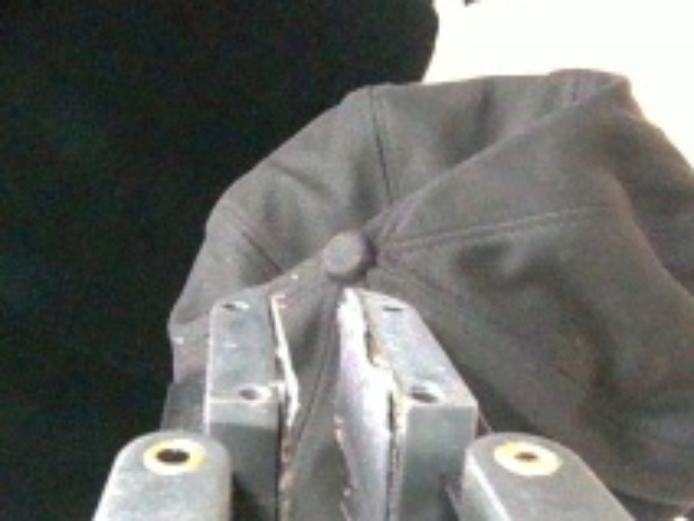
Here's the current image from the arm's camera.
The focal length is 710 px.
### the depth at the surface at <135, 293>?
1.24 m or so.

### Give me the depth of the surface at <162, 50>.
1.20 m.

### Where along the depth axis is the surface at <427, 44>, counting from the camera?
I'd say 1.47 m.

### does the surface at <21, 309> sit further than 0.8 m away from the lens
yes

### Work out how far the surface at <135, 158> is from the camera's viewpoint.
Estimated at 1.20 m.

